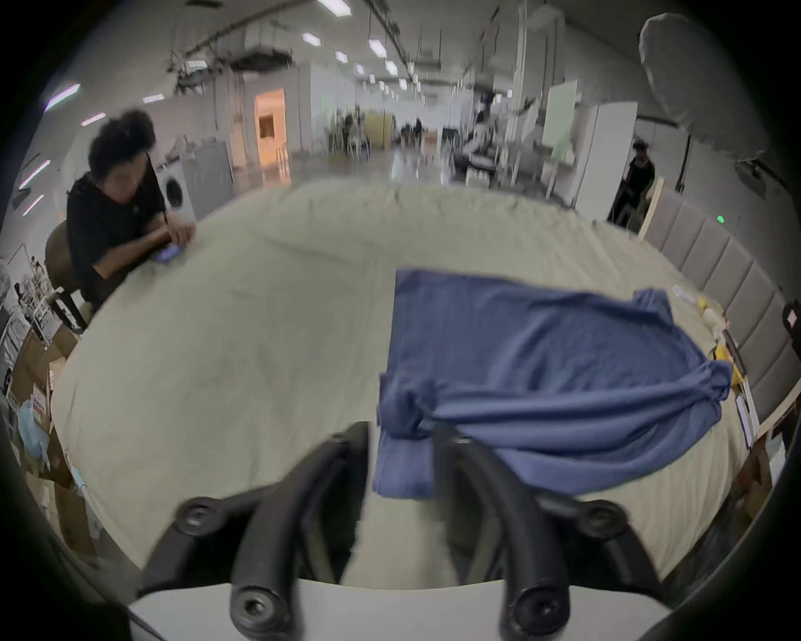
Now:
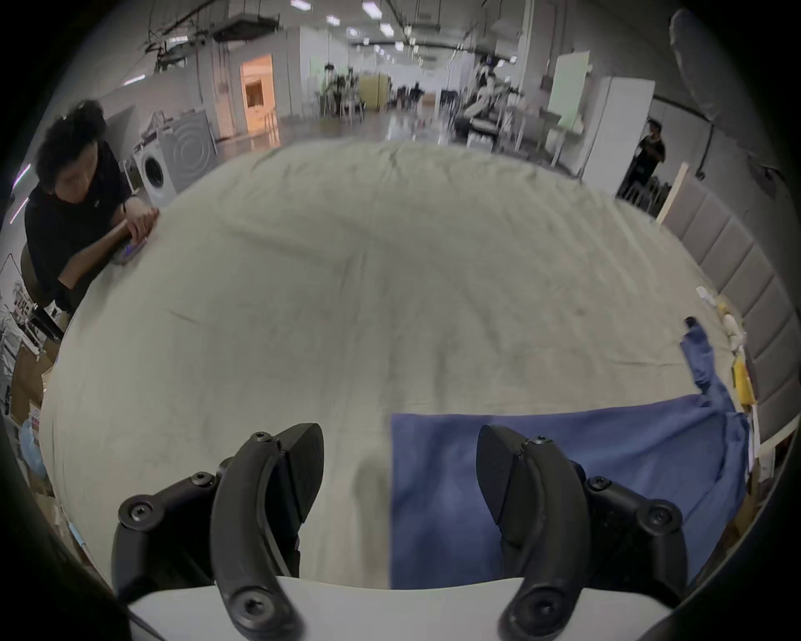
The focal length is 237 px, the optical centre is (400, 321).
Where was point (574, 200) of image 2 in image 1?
[549, 223]
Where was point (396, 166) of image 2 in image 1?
[399, 201]
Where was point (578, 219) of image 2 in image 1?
[548, 237]
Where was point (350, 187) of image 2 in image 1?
[364, 217]
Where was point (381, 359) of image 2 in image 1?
[387, 314]
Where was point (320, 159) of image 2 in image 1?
[337, 194]
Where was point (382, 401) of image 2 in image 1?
[388, 335]
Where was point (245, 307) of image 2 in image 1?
[293, 288]
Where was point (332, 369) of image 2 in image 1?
[356, 320]
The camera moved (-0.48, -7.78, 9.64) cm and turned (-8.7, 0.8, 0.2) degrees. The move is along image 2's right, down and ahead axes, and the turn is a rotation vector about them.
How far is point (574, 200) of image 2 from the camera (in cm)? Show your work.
Match in image 1: (549, 223)
Lens distortion: too large to triangulate
Estimated depth ≈ 45.5 cm
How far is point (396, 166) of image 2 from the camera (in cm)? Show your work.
Match in image 1: (399, 201)
Lens distortion: too large to triangulate
Estimated depth ≈ 44.4 cm
